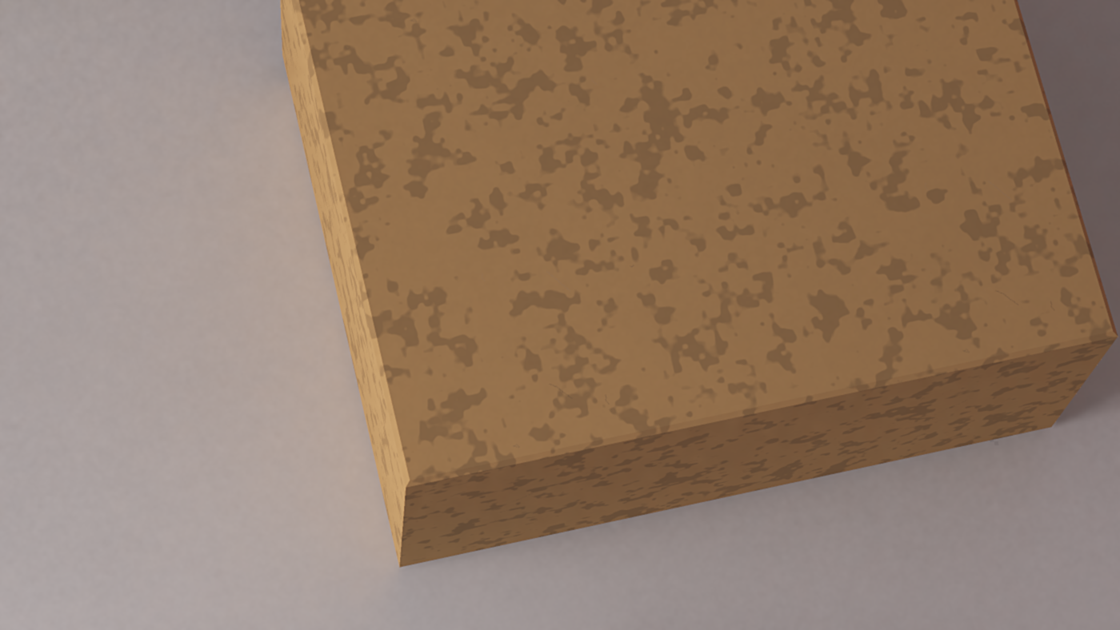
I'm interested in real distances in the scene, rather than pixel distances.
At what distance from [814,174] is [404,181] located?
6.6cm

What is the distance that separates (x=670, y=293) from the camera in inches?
20.91

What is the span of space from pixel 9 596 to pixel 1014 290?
17.5cm

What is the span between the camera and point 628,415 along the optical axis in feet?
1.720

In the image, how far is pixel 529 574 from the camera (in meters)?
0.571

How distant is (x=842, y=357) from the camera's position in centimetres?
53.0

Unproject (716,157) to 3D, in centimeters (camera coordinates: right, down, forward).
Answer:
(2.5, -2.5, 53.9)

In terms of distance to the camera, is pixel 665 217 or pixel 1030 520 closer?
pixel 665 217

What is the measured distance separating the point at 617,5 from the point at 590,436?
7.3cm

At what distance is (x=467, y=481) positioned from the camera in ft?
1.722

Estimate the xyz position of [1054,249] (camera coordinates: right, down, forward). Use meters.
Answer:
(0.079, -0.011, 0.538)

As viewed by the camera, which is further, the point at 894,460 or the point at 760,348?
the point at 894,460

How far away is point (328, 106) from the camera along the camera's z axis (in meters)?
0.537

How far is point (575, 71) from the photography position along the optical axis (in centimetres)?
54.2

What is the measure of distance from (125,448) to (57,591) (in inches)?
1.07

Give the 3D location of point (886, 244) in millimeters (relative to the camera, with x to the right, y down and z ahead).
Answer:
(52, -11, 536)

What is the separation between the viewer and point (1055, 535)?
57.9 centimetres

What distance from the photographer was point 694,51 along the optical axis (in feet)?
1.785

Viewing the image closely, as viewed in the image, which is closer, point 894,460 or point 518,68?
point 518,68

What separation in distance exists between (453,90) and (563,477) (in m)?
0.065

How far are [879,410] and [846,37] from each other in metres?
0.061
